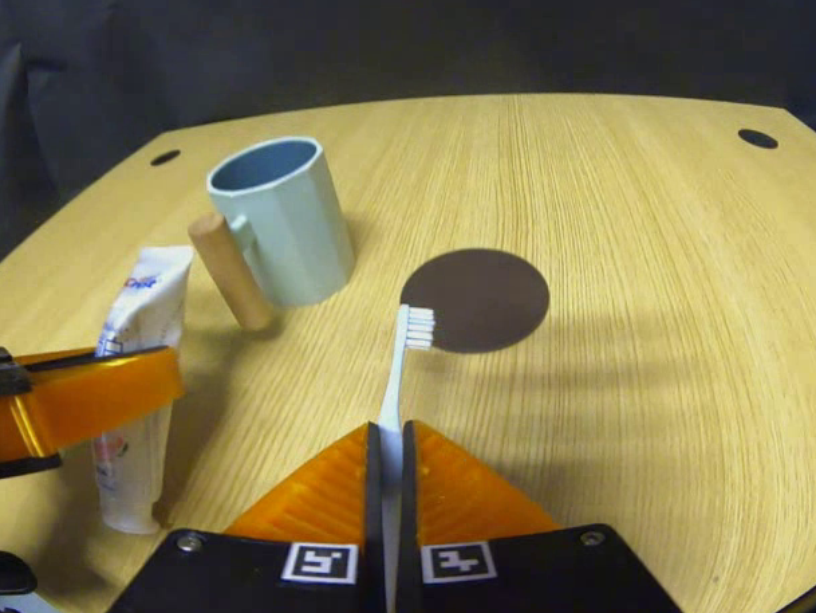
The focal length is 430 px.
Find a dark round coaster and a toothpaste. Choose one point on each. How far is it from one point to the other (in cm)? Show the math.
Dark round coaster: pixel (477, 299), depth ~ 26.5 cm
Toothpaste: pixel (137, 463), depth ~ 15.2 cm
Difference in the image plane ~ 19.2 cm
Depth difference = 26.5 - 15.2 = 11.3 cm
Straight-line distance = sqrt(difference in the image plane**2 + depth difference**2) = sqrt(19.2**2 + 11.3**2) = 22.3 cm
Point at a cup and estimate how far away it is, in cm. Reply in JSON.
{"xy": [283, 221], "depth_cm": 24.5}
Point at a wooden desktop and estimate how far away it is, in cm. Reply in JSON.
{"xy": [704, 341], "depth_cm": 19.5}
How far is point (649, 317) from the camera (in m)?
0.22
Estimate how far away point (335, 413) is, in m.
0.22
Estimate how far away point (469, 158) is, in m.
0.43
